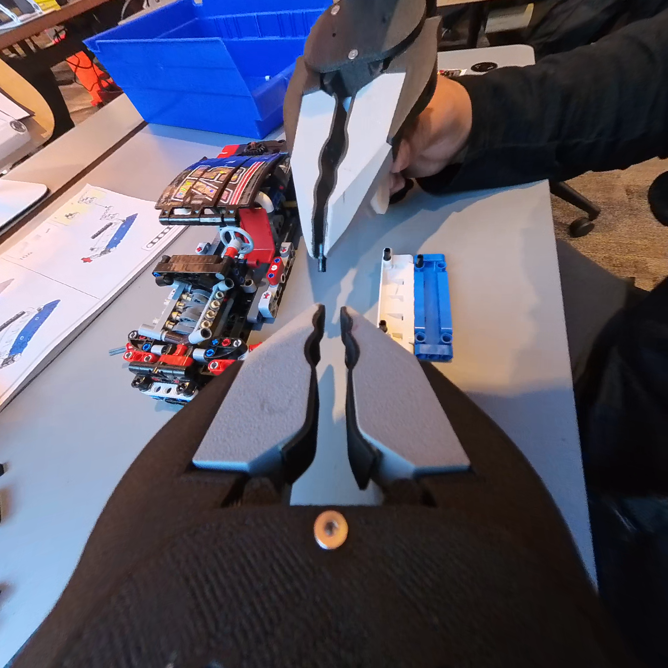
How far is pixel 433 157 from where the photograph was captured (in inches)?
8.76

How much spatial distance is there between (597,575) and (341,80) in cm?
28.6

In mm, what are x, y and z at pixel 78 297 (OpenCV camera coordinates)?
(-235, -33, 258)

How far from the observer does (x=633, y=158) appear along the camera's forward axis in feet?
0.786

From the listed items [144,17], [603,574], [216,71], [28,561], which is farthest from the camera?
[144,17]

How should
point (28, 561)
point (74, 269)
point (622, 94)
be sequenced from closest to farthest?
1. point (28, 561)
2. point (622, 94)
3. point (74, 269)

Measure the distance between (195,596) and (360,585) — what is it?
25 millimetres

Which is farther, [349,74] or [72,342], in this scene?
[72,342]

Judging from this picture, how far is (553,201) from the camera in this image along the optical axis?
45.63 inches

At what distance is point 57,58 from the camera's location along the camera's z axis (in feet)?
4.377

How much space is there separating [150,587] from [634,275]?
1397 mm

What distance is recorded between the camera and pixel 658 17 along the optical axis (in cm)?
20.5

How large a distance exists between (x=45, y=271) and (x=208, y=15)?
518mm

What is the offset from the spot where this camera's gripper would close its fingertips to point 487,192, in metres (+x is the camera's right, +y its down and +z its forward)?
(0.143, -0.116, 0.107)

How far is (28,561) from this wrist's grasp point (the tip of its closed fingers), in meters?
0.218

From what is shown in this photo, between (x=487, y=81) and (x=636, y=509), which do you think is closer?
(x=636, y=509)

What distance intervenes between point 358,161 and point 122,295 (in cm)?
24.2

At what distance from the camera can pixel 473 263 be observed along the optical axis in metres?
0.217

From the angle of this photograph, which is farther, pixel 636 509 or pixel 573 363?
pixel 573 363

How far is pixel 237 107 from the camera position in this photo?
0.352 metres

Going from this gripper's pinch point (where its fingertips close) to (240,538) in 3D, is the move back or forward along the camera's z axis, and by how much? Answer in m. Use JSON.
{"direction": "back", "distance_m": 0.104}

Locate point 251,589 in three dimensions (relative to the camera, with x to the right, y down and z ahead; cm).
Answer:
(-1.3, 3.9, 4.3)

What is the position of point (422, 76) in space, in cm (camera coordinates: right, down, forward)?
(4.5, -13.2, 14.3)

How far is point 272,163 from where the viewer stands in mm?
212

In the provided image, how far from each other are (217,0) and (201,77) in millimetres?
255

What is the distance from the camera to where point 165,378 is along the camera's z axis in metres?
0.168

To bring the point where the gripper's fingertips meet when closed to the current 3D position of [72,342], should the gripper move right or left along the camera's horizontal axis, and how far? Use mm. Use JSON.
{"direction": "left", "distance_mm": 219}
